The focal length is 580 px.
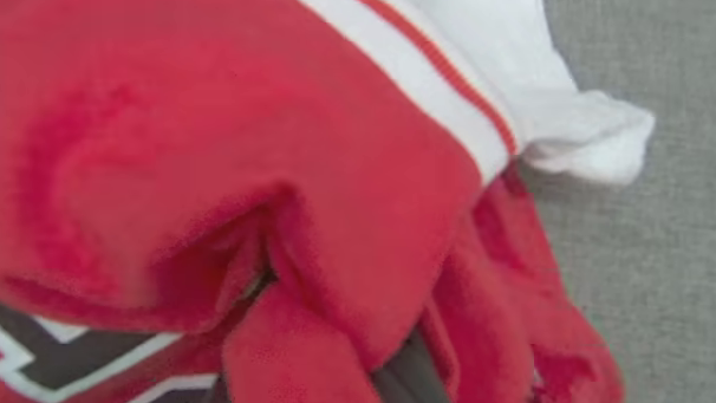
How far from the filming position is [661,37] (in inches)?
6.59

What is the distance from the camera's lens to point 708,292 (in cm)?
13.9

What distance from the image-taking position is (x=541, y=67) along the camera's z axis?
0.16 meters

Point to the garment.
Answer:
(118,156)

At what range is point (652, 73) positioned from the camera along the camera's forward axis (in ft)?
0.53

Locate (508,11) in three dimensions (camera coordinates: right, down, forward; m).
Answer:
(0.042, -0.053, 0.167)

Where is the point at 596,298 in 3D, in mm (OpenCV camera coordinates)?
(55, 23, 139)

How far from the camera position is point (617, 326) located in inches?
5.37

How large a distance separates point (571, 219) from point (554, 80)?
37mm

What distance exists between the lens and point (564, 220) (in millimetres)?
147

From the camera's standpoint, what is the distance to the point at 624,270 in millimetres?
141

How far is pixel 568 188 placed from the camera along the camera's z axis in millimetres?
150
